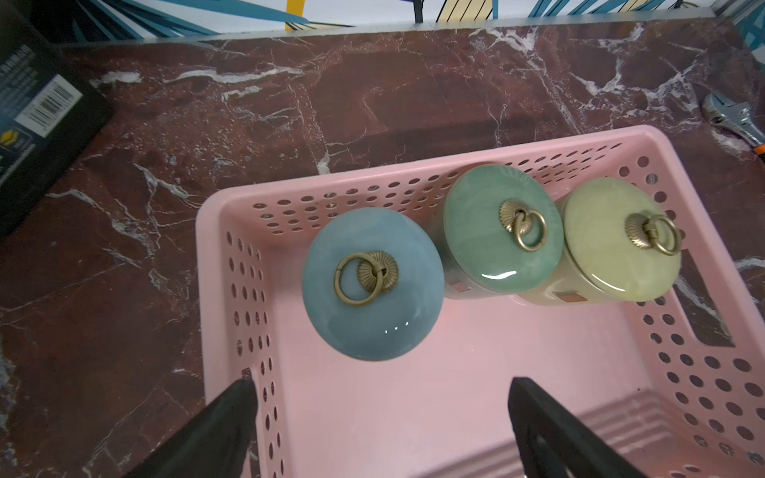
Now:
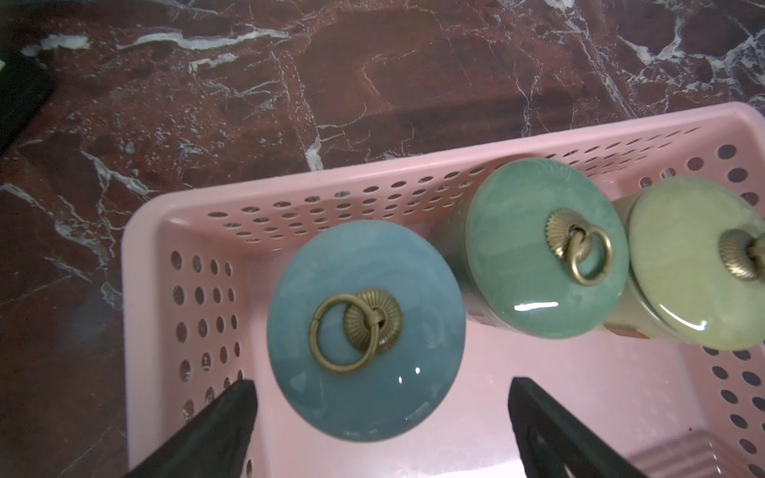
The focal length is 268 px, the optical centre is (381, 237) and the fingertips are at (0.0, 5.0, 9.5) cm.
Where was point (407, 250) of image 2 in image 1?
[401, 227]
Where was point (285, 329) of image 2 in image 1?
[317, 277]
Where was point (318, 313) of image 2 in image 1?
[341, 265]
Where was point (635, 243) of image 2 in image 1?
[568, 225]
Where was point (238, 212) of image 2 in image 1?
[274, 204]
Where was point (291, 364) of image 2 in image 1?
[321, 301]
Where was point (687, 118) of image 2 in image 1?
[609, 136]
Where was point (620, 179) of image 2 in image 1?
[573, 185]
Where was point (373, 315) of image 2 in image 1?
[378, 265]
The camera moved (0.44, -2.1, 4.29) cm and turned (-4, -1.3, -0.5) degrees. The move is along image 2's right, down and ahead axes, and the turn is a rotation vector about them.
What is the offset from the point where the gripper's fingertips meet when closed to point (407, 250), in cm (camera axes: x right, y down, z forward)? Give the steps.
In image 1: (401, 227)
Lens distortion: small
With the camera's turn undone = (401, 227) rotated by (4, 1.3, 0.5) degrees = (407, 208)
Parallax in y = 208 - 250 = -42 px
Pixels from centre = 208 - 237 = -29 px
Depth = (focal length × move down - pixels from centre × move ahead) / parallax = (268 × (-2.1) - (-29) × 4.29) / (-42) = (-562.8 - (-124.41)) / (-42) = -438.39 / (-42) = 10.4 cm
Right of the camera = (x - centre x) × depth / focal length = (407 - 381) × 10.4 / 268 = 1.0 cm
Down from the camera = (y - centre y) × depth / focal length = (250 - 237) × 10.4 / 268 = 0.5 cm
From the fingertips = (right, down, depth) - fingertips = (1.0, 0.5, 10.4) - (0.0, 5.0, 9.5) = (1.0, -4.5, 0.9) cm
Would the fingertips close on that exact spot? no
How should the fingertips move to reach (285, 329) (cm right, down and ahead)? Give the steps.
In image 1: (317, 277)
Lens distortion: small
With the camera's turn undone = (317, 277) rotated by (4, 1.3, 0.5) degrees = (324, 257)
Parallax in y = 257 - 329 = -72 px
Pixels from centre = 257 - 237 = 20 px
Depth = (focal length × move down - pixels from centre × move ahead) / parallax = (268 × (-2.1) - 20 × 4.29) / (-72) = (-562.8 - 85.8) / (-72) = -648.6 / (-72) = 9.0 cm
Right of the camera ≈ -3.2 cm
Down from the camera ≈ 2.9 cm
From the fingertips = (right, down, depth) - fingertips = (-3.2, 2.9, 9.0) - (0.0, 5.0, 9.5) = (-3.2, -2.1, -0.5) cm
Would the fingertips close on that exact spot? no
